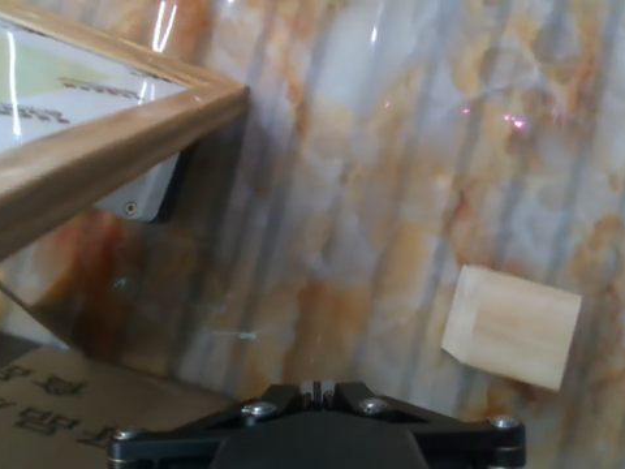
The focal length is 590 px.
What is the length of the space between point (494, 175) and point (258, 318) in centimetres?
19.4

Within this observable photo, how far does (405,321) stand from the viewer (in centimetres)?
40.9

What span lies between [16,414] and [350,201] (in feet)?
0.771

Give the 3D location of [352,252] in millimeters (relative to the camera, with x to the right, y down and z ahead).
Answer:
(28, 12, 409)

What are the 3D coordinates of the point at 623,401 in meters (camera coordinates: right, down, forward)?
(0.218, 0.118, 0.411)

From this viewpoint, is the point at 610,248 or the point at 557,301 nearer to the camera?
the point at 557,301

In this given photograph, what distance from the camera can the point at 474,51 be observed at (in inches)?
16.29

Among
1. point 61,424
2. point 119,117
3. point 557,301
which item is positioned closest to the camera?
point 119,117

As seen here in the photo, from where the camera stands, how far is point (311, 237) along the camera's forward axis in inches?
16.08

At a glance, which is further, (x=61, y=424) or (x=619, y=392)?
(x=619, y=392)

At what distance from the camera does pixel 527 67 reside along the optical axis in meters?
0.415

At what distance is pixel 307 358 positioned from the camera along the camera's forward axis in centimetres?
40.7

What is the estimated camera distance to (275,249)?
408 mm

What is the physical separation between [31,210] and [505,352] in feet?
0.935

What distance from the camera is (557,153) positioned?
1.359 ft

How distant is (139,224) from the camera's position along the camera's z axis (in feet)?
1.332

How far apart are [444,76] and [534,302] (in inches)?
6.66

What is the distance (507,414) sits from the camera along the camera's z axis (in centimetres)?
40.9

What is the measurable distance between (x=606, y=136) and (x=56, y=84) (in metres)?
0.356

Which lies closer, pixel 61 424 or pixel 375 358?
pixel 61 424

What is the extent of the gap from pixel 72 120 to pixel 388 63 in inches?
9.40

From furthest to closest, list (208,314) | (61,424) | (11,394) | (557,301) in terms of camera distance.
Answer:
(208,314) > (557,301) > (11,394) > (61,424)

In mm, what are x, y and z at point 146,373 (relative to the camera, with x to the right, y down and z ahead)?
(-112, 93, 402)
